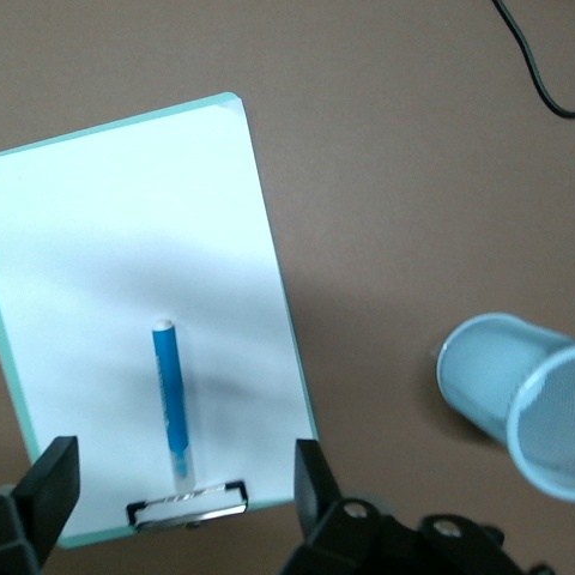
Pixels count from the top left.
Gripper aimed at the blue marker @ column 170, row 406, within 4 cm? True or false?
false
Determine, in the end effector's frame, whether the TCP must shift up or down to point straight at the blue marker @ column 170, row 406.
It's down in the gripper's frame.
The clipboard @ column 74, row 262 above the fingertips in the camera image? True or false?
True.
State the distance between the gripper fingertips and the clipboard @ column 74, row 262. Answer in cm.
The clipboard @ column 74, row 262 is 21.9 cm away.
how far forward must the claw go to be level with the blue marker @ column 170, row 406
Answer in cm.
17.4 cm along the approach axis.
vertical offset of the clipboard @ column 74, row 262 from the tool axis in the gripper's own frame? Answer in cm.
The gripper should go 5.8 cm up.
